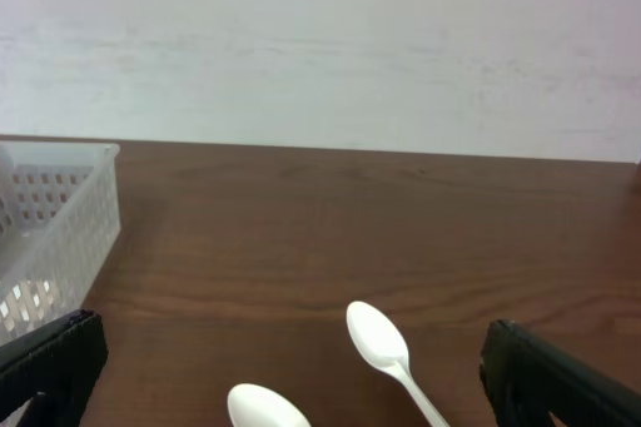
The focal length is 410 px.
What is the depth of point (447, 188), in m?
0.532
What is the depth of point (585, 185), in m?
0.553
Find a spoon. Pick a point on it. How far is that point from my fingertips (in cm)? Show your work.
Where the fingertips would meet: at (289, 349), depth ≈ 9.5 cm
Spoon: at (259, 408), depth ≈ 25.6 cm
Forward = object depth - fingertip depth = 25.6 - 9.5 = 16.1 cm
Right of the fingertips ≈ -1.9 cm
Down from the fingertips ≈ 9.7 cm
Straight-line distance = √(forward² + right² + down²) = √(16.1² + (-1.9)² + 9.7²) = 18.9 cm
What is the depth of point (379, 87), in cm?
57.3
